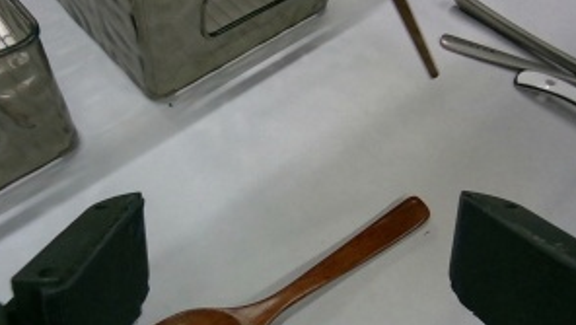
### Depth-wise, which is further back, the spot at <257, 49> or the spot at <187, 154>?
The spot at <257, 49> is more distant.

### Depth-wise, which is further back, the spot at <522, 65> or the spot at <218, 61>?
The spot at <522, 65> is more distant.

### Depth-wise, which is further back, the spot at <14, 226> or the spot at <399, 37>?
The spot at <399, 37> is more distant.

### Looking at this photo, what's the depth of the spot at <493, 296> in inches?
3.4 in or so.

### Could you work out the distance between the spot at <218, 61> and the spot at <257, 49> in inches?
That's roughly 1.3 in.

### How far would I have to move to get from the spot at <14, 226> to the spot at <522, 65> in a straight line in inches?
Straight line: 13.1 in.

